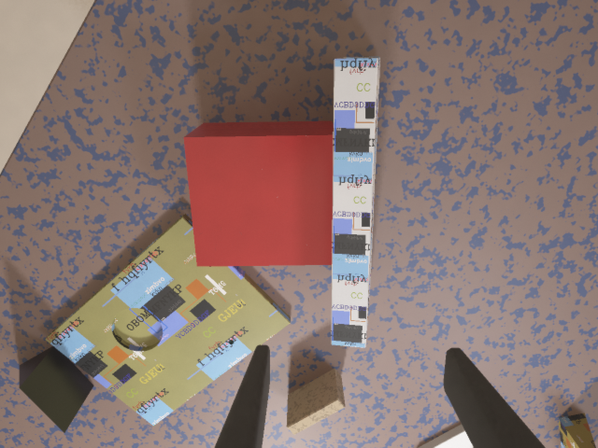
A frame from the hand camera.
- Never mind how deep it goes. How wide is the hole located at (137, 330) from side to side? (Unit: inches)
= 1.7
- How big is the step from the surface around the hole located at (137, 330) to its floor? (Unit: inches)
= 0.3
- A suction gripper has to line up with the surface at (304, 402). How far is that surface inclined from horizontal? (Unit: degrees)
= 90
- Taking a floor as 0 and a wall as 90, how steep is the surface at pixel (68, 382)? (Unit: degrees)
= 90
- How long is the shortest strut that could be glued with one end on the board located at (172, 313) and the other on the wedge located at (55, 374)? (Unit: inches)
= 0.2
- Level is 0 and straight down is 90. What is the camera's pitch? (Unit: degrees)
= 70
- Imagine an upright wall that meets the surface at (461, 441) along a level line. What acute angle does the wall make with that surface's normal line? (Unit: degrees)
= 0
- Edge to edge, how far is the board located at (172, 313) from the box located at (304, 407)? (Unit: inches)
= 2.3
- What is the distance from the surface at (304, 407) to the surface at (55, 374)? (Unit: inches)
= 8.2
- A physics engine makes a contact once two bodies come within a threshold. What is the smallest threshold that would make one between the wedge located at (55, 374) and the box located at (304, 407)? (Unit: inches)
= 6.8
